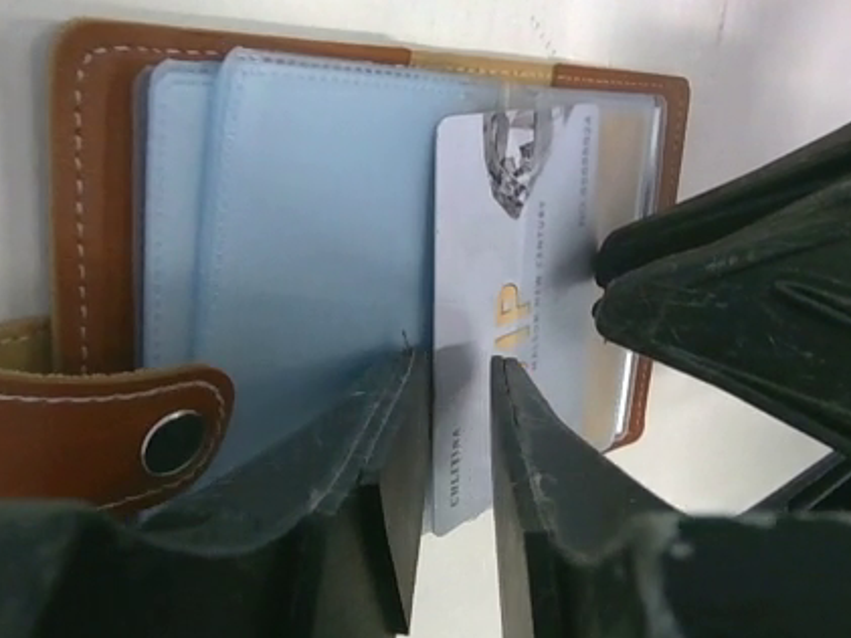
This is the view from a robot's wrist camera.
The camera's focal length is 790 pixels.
If this photo were rotated 90 degrees counterclockwise, would the pale blue card @ (318, 174) end up above or below the white credit card @ (516, 291)?

below

After rotating the frame by 180°, which direction from the white credit card @ (516, 291), left or right, would you look to find the pale blue card @ (318, 174)?

right

